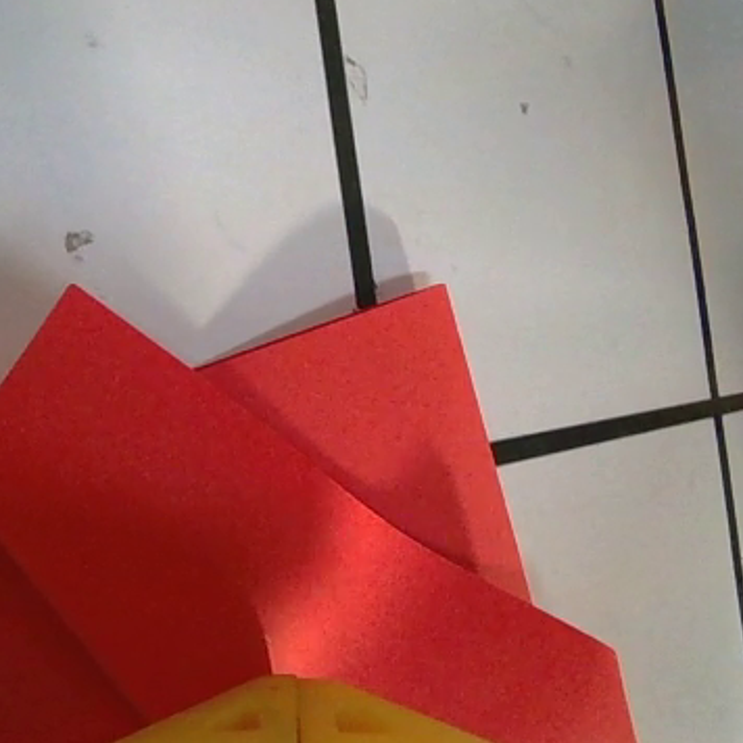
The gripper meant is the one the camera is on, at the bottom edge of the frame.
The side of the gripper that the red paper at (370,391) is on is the right.
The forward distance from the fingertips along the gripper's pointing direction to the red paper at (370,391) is 3.0 cm.
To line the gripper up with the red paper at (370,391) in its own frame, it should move 1.1 cm right and 2.8 cm up.
